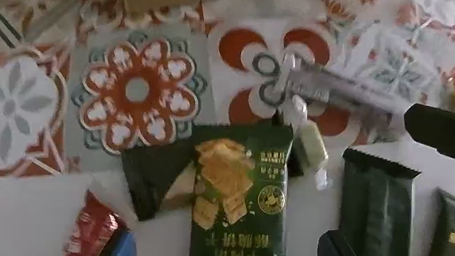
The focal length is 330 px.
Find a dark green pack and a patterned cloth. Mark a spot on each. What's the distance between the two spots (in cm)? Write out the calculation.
Dark green pack: at (237, 251), depth ~ 14.9 cm
Patterned cloth: at (9, 60), depth ~ 18.8 cm
Offset across the image ~ 19.6 cm
Depth offset = 18.8 - 14.9 = 3.9 cm
Straight-line distance = sqrt(offset across the image**2 + depth offset**2) = sqrt(19.6**2 + 3.9**2) = 20.0 cm
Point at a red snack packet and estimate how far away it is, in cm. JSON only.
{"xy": [97, 223], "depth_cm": 14.5}
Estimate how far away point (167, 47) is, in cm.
19.8
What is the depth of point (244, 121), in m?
0.186
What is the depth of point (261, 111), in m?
0.189
